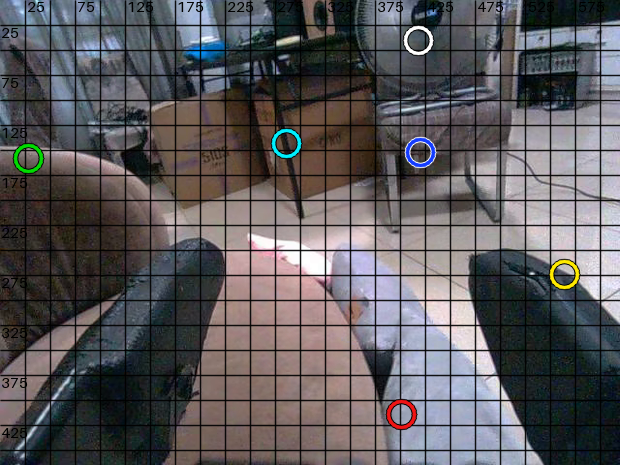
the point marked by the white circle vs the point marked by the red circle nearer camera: The point marked by the red circle.
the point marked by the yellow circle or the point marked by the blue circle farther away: The point marked by the blue circle.
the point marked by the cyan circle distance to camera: 158.3 centimeters.
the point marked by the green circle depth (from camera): 61.4 centimeters.
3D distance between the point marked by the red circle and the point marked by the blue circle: 105.8 centimeters.
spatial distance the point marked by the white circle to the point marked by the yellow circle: 136.6 centimeters.
